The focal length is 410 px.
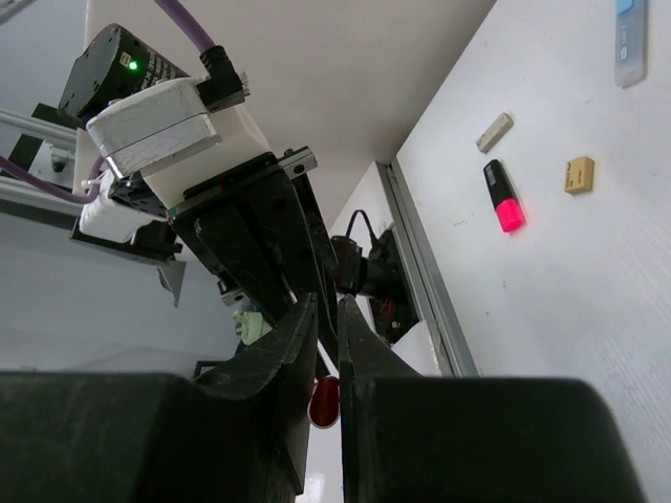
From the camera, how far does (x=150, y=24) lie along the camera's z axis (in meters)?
0.607

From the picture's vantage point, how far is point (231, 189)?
0.659 ft

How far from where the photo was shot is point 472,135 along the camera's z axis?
23.31 inches

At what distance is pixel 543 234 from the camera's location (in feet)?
1.436

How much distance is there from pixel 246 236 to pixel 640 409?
0.327m

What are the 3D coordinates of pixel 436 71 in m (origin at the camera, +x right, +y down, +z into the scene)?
(0.165, -0.318, 0.737)

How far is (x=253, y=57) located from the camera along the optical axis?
68.5 cm

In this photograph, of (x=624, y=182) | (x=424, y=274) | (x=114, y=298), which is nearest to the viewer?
(x=624, y=182)

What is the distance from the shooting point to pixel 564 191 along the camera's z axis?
42.7 centimetres

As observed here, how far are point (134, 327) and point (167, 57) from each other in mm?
2410

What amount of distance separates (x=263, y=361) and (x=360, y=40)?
0.709m

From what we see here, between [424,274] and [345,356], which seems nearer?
[345,356]

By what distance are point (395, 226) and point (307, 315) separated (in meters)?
0.600

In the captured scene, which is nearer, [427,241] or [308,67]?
[427,241]

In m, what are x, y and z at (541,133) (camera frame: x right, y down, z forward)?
(0.228, -0.133, 0.474)

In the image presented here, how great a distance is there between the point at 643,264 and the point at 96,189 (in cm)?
50.7

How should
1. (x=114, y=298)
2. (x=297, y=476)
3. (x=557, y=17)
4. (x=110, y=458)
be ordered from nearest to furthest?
(x=110, y=458), (x=297, y=476), (x=557, y=17), (x=114, y=298)

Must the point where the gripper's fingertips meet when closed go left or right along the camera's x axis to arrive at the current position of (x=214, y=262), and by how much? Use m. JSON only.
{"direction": "left", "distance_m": 0.066}

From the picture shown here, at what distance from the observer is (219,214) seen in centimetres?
19.7

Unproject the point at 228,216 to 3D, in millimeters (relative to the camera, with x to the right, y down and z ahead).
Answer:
(-56, -16, 198)

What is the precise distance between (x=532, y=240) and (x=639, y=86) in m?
0.173

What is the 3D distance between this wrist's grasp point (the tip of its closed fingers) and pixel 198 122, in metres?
0.088

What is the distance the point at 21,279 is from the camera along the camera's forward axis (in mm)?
2458

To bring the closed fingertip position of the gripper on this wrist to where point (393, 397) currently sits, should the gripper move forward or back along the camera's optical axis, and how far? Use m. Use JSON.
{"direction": "back", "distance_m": 0.116}

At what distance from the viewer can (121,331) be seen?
8.534 ft

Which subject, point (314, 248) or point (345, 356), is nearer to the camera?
point (345, 356)

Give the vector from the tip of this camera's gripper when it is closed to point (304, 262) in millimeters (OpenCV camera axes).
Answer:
(-15, -12, 67)
